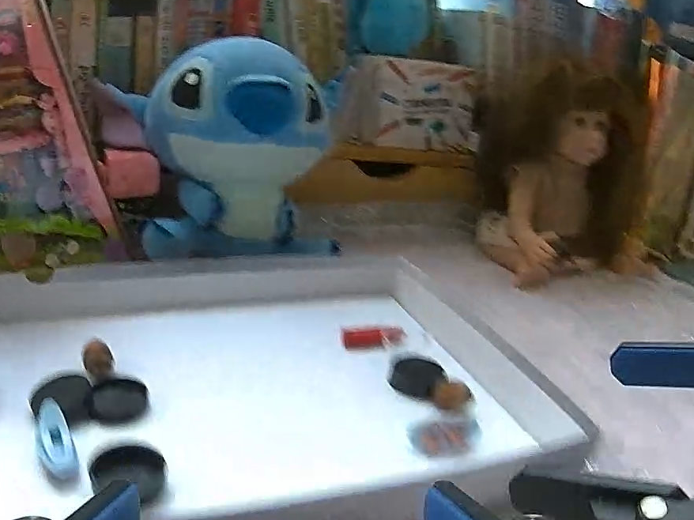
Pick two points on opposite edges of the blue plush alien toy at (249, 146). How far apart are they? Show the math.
True span ≈ 14.1 cm
Edges: (153, 152), (330, 142)
Span in pixels = √((330 − 153)² + (152 − 142)²) = 177 px
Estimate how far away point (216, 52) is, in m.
0.41
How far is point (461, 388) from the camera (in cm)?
32.2
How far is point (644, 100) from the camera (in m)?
0.64
